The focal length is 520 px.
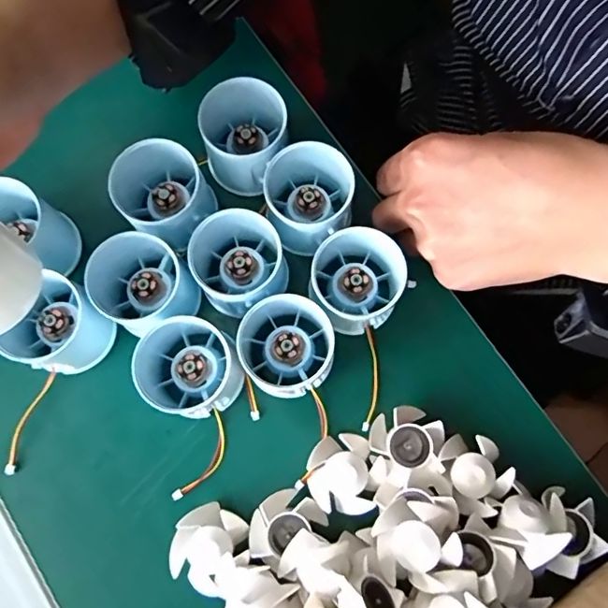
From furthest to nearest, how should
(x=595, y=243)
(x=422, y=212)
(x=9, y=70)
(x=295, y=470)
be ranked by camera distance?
(x=295, y=470) > (x=422, y=212) > (x=595, y=243) > (x=9, y=70)

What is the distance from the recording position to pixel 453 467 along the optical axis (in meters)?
0.297

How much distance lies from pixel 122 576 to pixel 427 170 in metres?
0.285

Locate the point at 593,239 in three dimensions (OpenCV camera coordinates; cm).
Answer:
(13.4, -3.0, 24.2)

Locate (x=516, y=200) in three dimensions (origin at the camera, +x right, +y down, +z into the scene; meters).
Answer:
(0.103, -0.050, 0.253)

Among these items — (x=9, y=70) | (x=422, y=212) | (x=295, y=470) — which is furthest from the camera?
(x=295, y=470)

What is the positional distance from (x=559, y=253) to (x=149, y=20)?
8.82 inches

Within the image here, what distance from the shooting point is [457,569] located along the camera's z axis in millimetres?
266

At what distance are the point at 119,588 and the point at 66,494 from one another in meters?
0.062

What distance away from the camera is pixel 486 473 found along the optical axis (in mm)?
295

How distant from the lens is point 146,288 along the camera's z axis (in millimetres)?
302

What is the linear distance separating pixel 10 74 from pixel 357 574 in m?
0.282

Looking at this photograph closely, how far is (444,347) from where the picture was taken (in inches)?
12.95

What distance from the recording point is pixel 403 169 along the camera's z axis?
0.950 ft

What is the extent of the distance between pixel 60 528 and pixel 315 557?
153mm

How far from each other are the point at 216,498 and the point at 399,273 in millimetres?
168

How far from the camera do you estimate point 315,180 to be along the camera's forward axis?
1.100 ft

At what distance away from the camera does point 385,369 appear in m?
0.321

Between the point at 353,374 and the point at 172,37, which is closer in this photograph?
the point at 172,37

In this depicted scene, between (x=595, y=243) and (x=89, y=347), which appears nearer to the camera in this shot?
(x=595, y=243)

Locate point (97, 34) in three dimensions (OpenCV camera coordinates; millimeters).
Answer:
(-99, -129, 250)

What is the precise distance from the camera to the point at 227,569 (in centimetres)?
28.2
